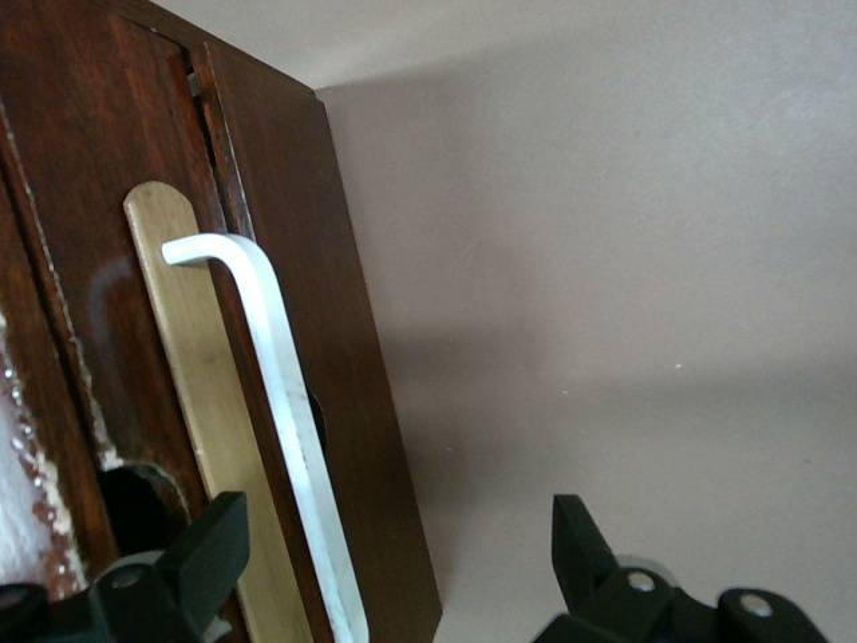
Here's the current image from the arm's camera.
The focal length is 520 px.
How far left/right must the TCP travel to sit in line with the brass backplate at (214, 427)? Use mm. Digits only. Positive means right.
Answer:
-65
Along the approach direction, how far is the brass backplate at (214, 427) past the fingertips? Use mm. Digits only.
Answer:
17
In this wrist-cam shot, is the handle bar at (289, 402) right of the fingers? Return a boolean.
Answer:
false
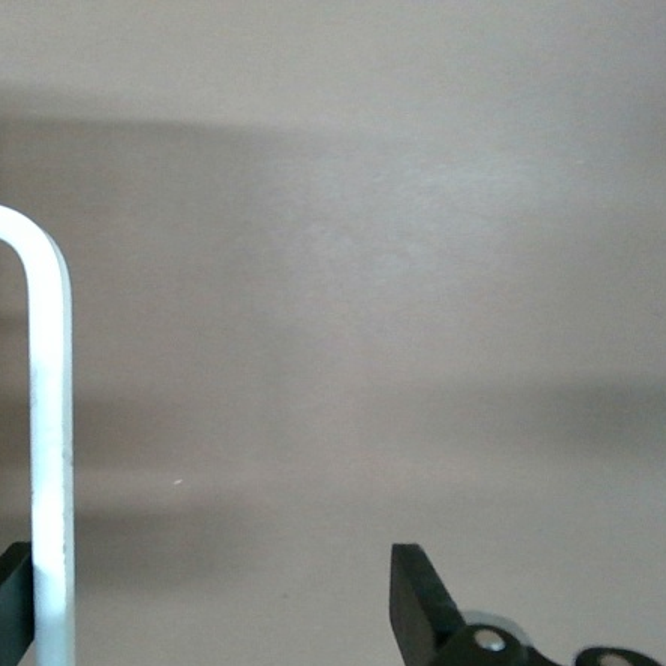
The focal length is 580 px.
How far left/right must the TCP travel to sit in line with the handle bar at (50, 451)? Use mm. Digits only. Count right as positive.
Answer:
-35
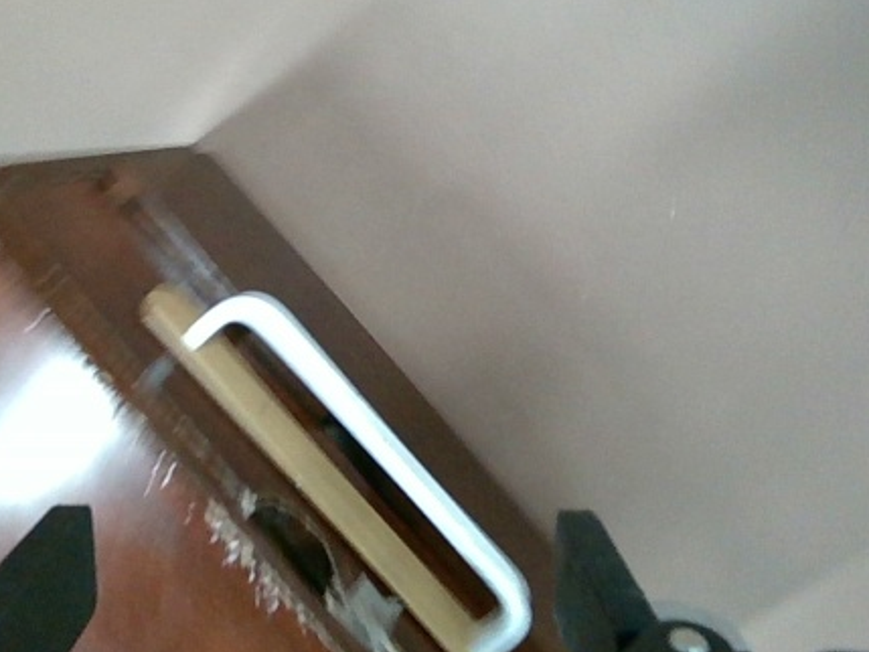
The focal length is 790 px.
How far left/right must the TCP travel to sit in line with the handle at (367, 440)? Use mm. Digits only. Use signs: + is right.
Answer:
8
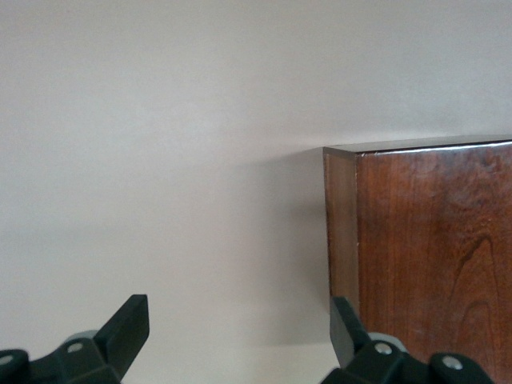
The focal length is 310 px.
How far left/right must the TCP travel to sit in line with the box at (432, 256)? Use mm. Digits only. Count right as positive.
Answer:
228
